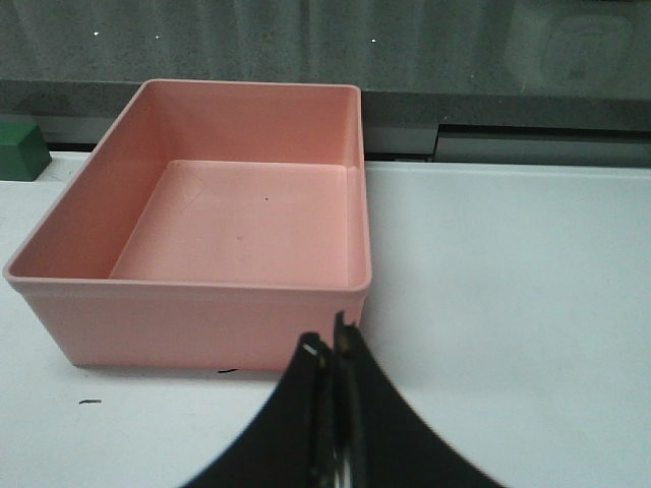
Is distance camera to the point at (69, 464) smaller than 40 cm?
Yes.
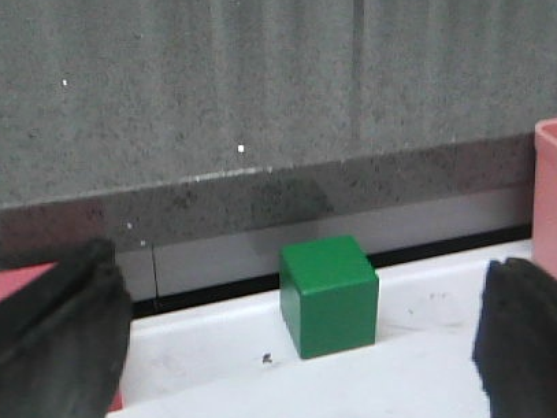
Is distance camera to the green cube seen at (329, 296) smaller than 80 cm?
Yes.
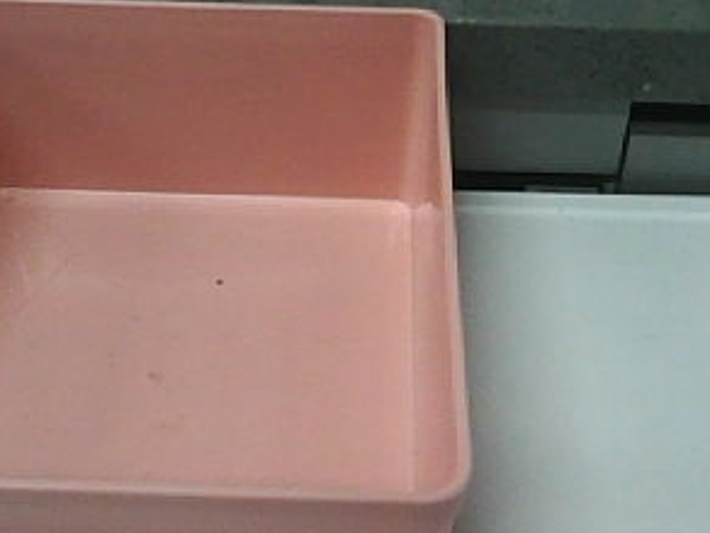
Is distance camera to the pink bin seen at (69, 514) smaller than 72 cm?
Yes.
